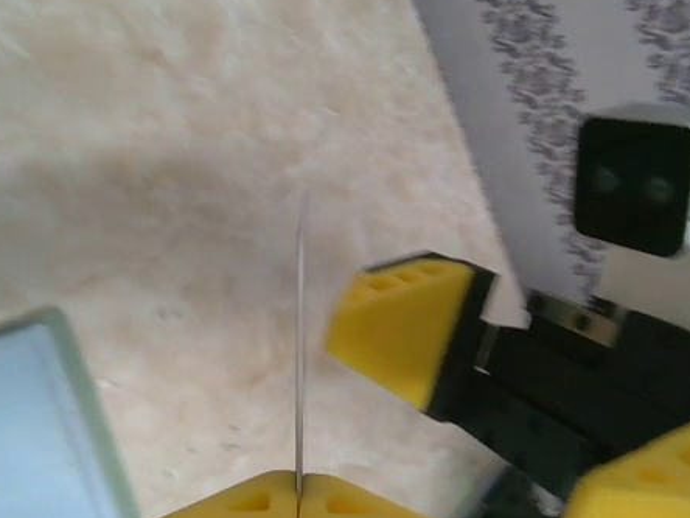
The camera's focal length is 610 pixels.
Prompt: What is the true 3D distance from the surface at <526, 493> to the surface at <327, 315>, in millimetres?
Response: I get 249 millimetres.

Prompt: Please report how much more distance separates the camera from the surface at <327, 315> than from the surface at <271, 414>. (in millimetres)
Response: Something like 62 millimetres.

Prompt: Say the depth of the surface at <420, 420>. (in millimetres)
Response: Maybe 452 millimetres.

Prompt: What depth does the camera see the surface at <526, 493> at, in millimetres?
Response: About 511 millimetres.

